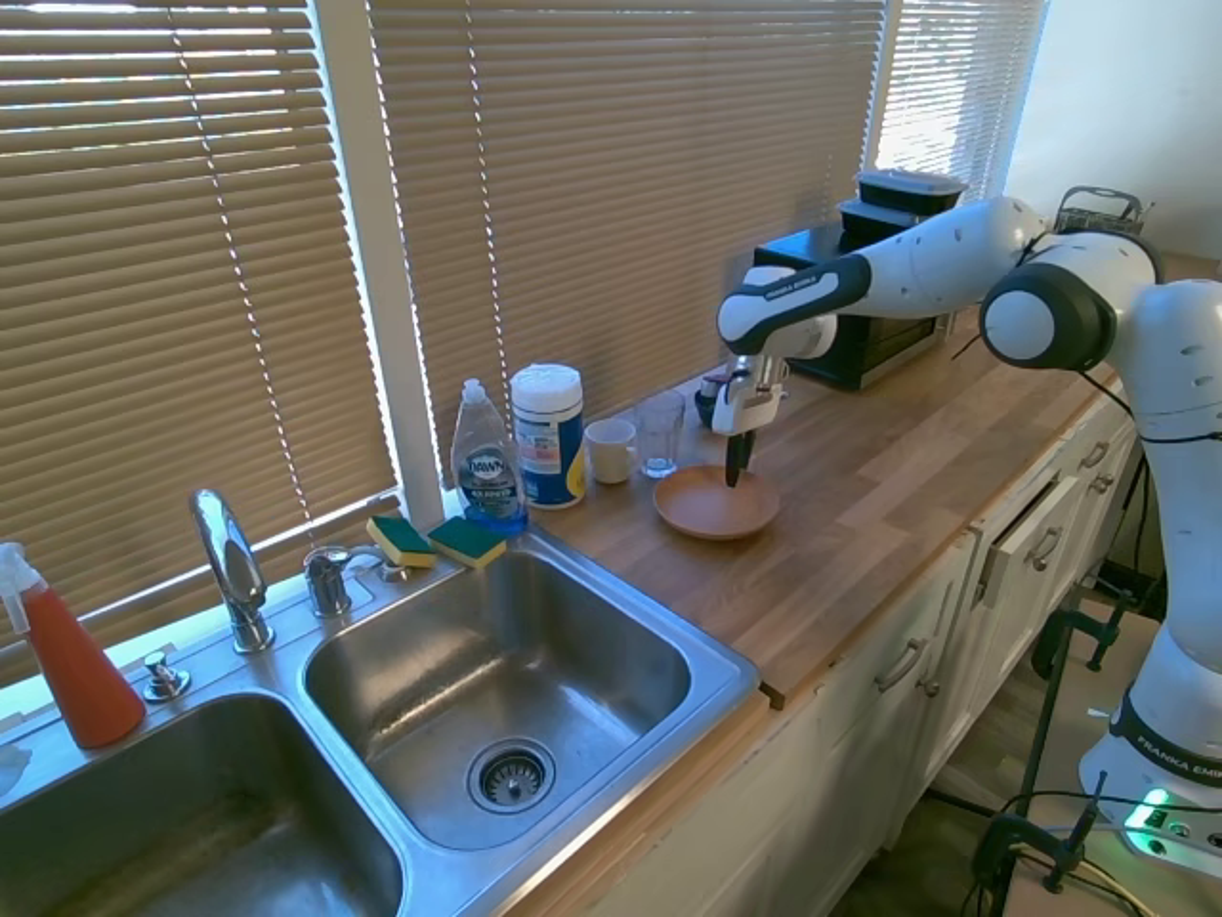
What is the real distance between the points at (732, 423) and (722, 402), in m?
0.035
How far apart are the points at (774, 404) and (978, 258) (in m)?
0.501
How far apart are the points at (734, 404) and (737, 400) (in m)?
0.009
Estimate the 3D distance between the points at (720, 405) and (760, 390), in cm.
8.7
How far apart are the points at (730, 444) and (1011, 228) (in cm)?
52.9
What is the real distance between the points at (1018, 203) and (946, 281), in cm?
10.2
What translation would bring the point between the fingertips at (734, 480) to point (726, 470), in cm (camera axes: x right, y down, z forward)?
-1.6, -1.6, -2.4
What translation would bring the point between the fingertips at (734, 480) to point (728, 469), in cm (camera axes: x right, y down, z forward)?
-1.4, -1.9, -2.7
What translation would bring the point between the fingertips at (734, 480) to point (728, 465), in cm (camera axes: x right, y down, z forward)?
-1.4, -2.5, -3.0
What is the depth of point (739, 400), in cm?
115.0
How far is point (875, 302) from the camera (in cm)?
91.7
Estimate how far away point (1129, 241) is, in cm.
77.3
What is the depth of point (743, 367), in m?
1.179
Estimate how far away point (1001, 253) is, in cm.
79.9
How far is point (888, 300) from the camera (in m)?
0.909
